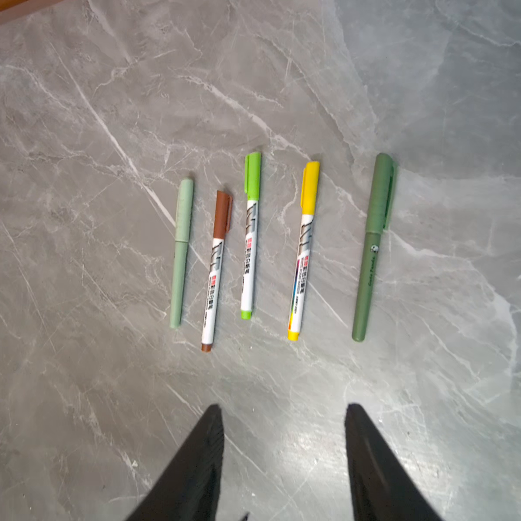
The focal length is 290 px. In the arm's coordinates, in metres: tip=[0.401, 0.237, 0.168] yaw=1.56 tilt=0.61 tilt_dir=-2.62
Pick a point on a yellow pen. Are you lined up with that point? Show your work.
Yellow pen: pixel (303, 252)
Going straight down, the gripper lands at: (348, 330)
Gap right in the picture ≈ -0.036 m
Gap up in the picture ≈ 0.060 m
Picture right, in the arm's axes = (cos(yaw), sin(yaw)) = (cos(1.56), sin(1.56)) = (0.011, 1.000)
Picture up, in the arm's axes = (-sin(yaw), cos(yaw)) = (-1.000, 0.011)
Move = gap right · picture right + gap up · picture up = -0.036 · (0.011, 1.000) + 0.060 · (-1.000, 0.011) = (-0.060, -0.035) m
Goal = tip + move = (0.401, 0.237) + (-0.060, -0.035) = (0.341, 0.202) m
Distance to move = √((-0.060)² + (-0.035)²) = 0.069 m
Lined up (within 0.02 m)? 0.069 ≥ 0.02, so no
